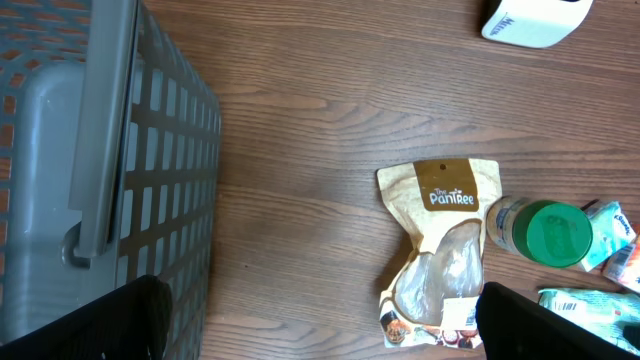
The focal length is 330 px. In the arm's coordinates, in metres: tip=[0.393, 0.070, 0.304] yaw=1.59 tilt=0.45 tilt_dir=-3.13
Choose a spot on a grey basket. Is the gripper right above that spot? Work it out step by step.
Grey basket: pixel (110, 115)
Going straight down, the gripper lands at: (319, 205)
Error right in the picture ≈ -0.085 m
Error up in the picture ≈ 0.059 m
Picture right, in the arm's axes = (cos(yaw), sin(yaw)) = (cos(1.59), sin(1.59)) = (-0.019, 1.000)
Picture up, in the arm's axes = (-sin(yaw), cos(yaw)) = (-1.000, -0.019)
Move = error right × picture right + error up × picture up = -0.085 × (-0.019, 1.000) + 0.059 × (-1.000, -0.019) = (-0.057, -0.086) m
Target = tip + move = (0.393, 0.070) + (-0.057, -0.086) = (0.336, -0.016) m
Distance to move = √((-0.057)² + (-0.086)²) = 0.103 m
Lined up (within 0.02 m)? 0.103 ≥ 0.02, so no
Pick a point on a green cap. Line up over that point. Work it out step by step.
Green cap: pixel (552, 225)
Going straight down, the gripper lands at: (319, 205)
Error right in the picture ≈ 0.233 m
Error up in the picture ≈ -0.010 m
Picture right, in the arm's axes = (cos(yaw), sin(yaw)) = (cos(1.59), sin(1.59)) = (-0.019, 1.000)
Picture up, in the arm's axes = (-sin(yaw), cos(yaw)) = (-1.000, -0.019)
Move = error right × picture right + error up × picture up = 0.233 × (-0.019, 1.000) + (-0.010) × (-1.000, -0.019) = (0.006, 0.233) m
Target = tip + move = (0.393, 0.070) + (0.006, 0.233) = (0.399, 0.303) m
Distance to move = √(0.006² + 0.233²) = 0.233 m
Lined up before moving (within 0.02 m)? 0.233 ≥ 0.02, so no
